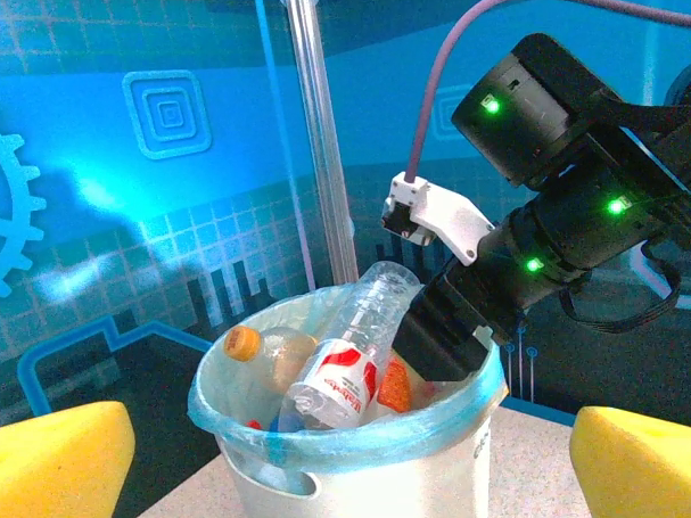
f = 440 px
Operator: From the jaws, how far left or right is the orange-capped bottle seen at (x=252, y=342)?
Robot: 8.8 cm to the left.
Operator: To get my fingers lined up with the tilted red-and-white labelled bottle seen at (x=340, y=379), which way and how far do I move sideways?
Robot: 0.7 cm to the left.
Operator: how far is the orange-capped bottle seen at (x=252, y=342) in front of gripper along the direction its pointing
Robot: Around 25.9 cm.
Operator: How far is it, along the gripper's heading, from the fingertips to the tilted red-and-white labelled bottle seen at (x=340, y=379)?
Robot: Around 21.5 cm.
